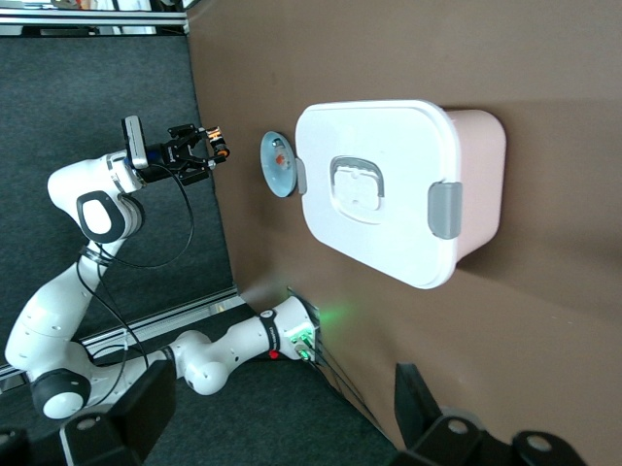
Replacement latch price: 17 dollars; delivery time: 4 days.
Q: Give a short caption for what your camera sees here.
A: Robot arm beside a lidded box
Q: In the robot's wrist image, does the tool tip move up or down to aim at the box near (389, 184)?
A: Up
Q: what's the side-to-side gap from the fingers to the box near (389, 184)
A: Right: 0.111 m
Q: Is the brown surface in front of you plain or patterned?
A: Plain
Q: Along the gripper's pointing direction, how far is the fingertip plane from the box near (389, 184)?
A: About 0.333 m
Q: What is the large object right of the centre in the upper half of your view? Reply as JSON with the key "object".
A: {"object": "storage box with a lid"}
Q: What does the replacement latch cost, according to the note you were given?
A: The replacement latch costs 17 dollars.
